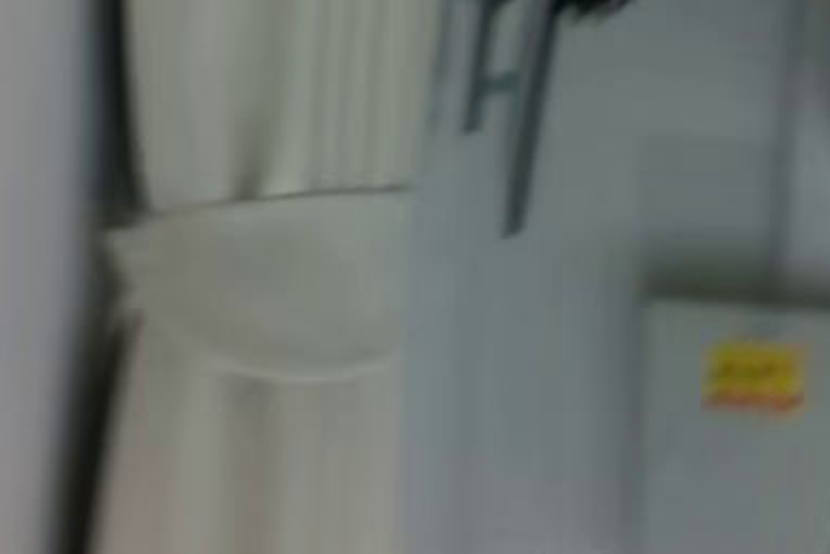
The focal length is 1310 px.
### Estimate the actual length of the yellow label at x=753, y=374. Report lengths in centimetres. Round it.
close to 19 cm

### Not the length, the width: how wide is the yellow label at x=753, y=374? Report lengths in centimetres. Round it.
Looks like 13 cm.

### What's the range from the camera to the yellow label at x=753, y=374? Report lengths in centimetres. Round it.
Depth: 242 cm.

